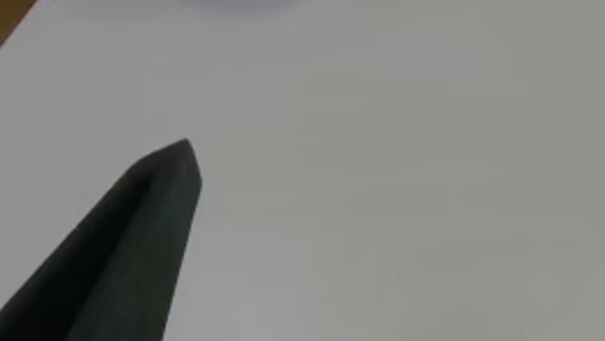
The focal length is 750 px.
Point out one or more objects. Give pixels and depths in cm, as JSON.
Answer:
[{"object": "table", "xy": [468, 224], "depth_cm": 30.5}]

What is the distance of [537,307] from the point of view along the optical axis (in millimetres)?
268

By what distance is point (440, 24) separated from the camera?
426 millimetres

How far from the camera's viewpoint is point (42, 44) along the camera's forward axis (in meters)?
0.449

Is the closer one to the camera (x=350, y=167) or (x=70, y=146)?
(x=350, y=167)

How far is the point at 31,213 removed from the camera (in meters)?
0.345

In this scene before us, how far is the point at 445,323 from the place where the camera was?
0.269 metres

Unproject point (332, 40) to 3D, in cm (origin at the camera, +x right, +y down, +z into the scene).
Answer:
(1.9, -7.3, 42.4)

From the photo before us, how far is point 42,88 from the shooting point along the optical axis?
41.7cm

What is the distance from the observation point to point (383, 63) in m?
0.401

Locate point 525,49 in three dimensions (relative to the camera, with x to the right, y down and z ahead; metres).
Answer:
(0.123, -0.067, 0.396)

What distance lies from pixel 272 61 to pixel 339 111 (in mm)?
61

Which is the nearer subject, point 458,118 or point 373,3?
point 458,118

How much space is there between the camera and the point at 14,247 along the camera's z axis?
330 mm

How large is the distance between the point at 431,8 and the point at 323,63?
83 mm

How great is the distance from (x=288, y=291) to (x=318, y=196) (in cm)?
5.3

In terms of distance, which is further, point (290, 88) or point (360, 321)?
point (290, 88)

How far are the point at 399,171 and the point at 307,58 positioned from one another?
0.349 feet
